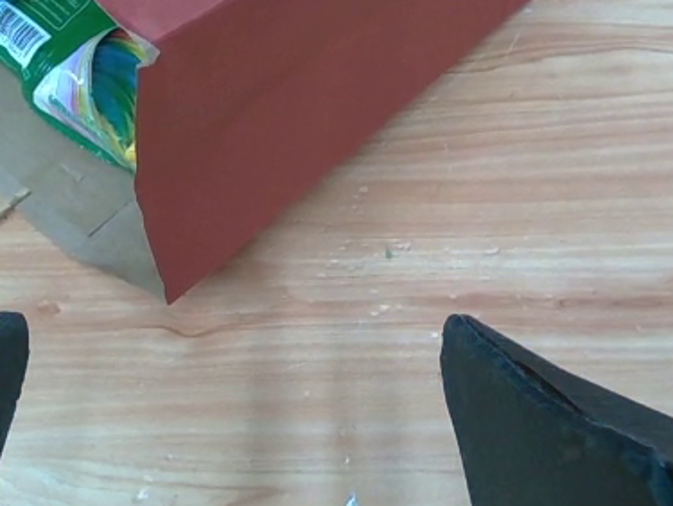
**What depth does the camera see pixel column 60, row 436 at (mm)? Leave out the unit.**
257

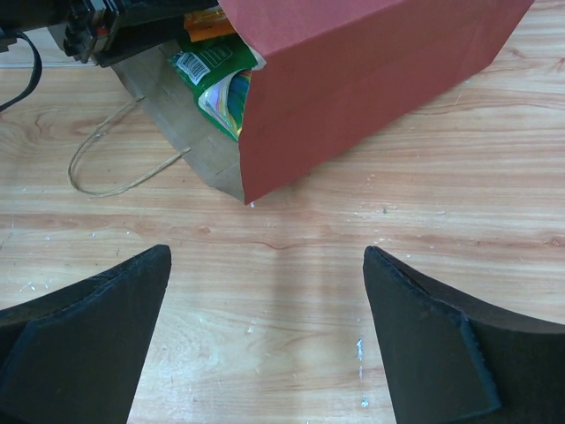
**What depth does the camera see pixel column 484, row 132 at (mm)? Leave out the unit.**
287

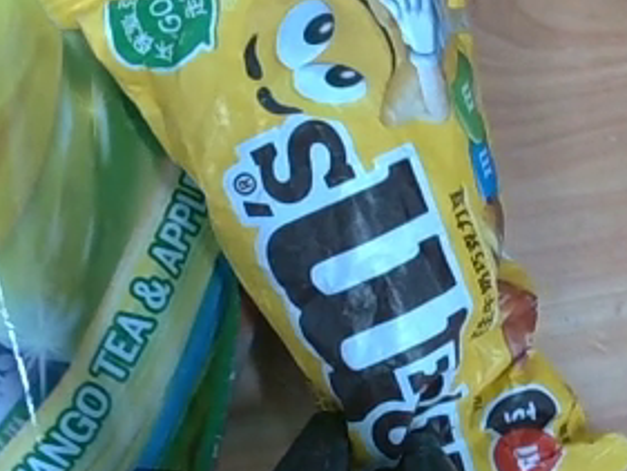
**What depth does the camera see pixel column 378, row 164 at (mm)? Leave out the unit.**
118

